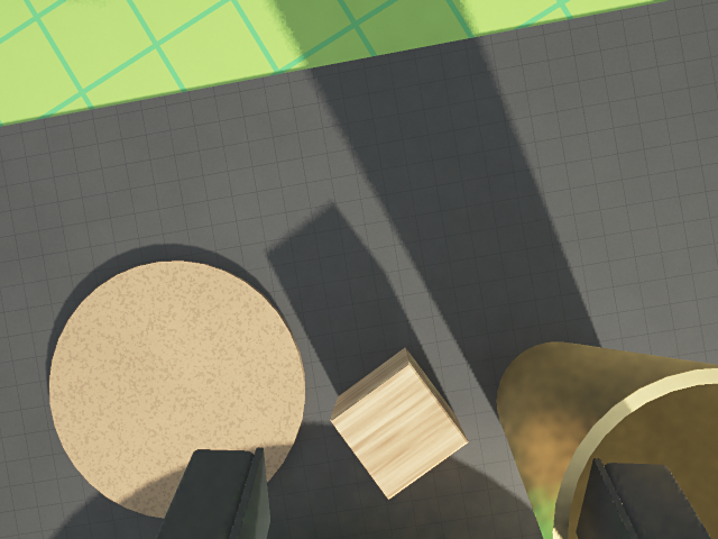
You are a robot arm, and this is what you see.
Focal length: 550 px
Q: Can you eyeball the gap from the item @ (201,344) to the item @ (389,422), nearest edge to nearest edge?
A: about 1.3 centimeters
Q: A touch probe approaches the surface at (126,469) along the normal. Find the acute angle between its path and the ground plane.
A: about 90°
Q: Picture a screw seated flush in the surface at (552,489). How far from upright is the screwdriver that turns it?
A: about 85°
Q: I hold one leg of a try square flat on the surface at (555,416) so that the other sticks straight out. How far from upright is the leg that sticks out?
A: about 85°
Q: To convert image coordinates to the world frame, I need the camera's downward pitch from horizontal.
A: about 87°
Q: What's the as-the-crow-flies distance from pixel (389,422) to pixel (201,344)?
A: about 8.2 centimeters
